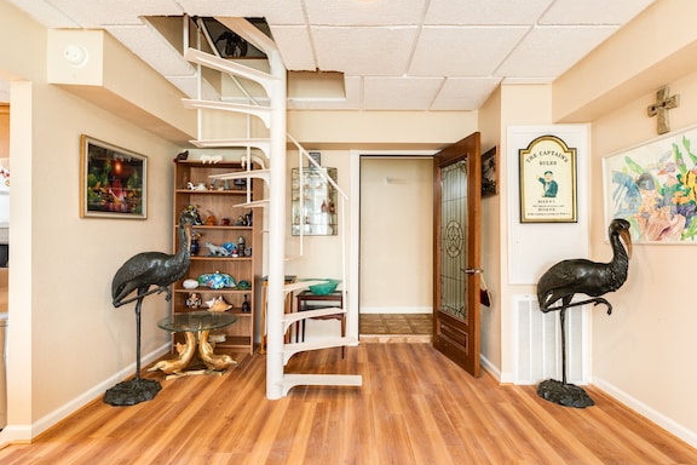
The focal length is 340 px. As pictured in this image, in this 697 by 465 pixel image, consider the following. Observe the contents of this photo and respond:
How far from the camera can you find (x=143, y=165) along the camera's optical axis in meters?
3.19

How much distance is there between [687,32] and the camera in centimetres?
170

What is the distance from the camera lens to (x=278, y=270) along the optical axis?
2.67m

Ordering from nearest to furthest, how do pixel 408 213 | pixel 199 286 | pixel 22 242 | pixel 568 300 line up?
pixel 22 242
pixel 568 300
pixel 199 286
pixel 408 213

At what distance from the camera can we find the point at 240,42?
3.06m

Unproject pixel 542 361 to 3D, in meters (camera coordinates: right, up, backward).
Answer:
(1.65, -1.09, -2.87)

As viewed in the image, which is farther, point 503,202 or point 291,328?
point 291,328

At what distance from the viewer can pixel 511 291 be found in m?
2.91

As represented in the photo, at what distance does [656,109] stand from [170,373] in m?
4.20

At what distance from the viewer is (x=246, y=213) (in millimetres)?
3758

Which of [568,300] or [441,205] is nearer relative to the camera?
[568,300]

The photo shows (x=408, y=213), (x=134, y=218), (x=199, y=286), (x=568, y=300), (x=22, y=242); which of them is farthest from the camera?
(x=408, y=213)

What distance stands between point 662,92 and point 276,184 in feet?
8.79

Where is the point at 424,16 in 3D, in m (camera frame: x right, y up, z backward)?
(0.45, 1.27, -2.01)

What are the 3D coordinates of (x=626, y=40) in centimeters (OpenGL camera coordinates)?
(173, 119, -209)

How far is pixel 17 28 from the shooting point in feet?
6.85

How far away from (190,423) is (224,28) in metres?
3.09

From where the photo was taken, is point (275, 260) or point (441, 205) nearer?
point (275, 260)

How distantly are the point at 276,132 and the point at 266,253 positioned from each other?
5.78 feet

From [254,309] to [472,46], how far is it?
316cm

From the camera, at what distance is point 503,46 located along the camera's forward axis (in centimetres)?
231

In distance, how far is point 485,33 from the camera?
2.16m

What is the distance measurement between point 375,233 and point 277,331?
120 inches
